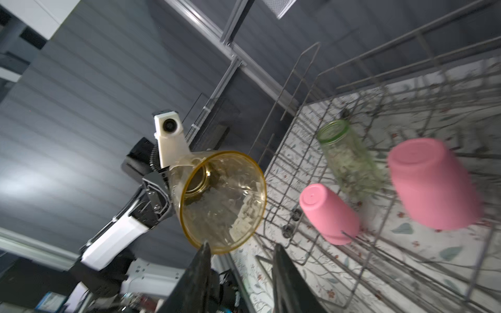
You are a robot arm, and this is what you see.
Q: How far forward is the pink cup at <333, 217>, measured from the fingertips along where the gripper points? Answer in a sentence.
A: The approach-axis offset between the TCP and the pink cup at <333, 217> is 172 millimeters.
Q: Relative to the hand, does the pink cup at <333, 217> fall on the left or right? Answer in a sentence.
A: With respect to the fingers, the pink cup at <333, 217> is located on the right.
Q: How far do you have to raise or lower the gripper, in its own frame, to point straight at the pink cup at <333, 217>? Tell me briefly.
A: The gripper should go 157 millimeters down.
